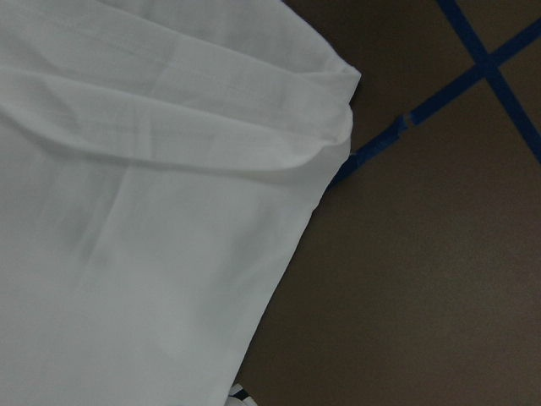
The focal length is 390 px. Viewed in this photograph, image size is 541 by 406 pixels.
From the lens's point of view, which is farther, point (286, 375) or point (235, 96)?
point (286, 375)

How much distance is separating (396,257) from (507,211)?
0.08 meters

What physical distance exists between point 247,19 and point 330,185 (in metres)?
0.12

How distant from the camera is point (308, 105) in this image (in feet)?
0.84

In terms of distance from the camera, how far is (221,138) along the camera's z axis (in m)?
0.26

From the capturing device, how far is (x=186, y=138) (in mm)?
258

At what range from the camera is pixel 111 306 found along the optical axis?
27.0 centimetres

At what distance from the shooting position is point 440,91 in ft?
0.83

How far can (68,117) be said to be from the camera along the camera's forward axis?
0.26 metres

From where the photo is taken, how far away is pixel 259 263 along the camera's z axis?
26.9 centimetres

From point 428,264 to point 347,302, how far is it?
0.06 meters

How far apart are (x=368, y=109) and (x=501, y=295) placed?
15.9cm

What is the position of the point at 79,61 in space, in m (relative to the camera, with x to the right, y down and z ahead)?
(-0.125, -0.091, 0.253)

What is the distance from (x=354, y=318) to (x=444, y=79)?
171mm

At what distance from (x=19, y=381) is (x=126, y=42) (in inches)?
9.71

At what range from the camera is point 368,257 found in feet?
0.88

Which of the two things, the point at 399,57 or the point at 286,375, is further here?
the point at 286,375

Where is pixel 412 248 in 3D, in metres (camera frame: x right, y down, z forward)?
(0.096, 0.032, 0.267)

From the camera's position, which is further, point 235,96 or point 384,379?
point 384,379

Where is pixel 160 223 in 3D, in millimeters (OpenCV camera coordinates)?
(-76, 15, 265)

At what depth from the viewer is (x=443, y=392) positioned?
27.8 centimetres
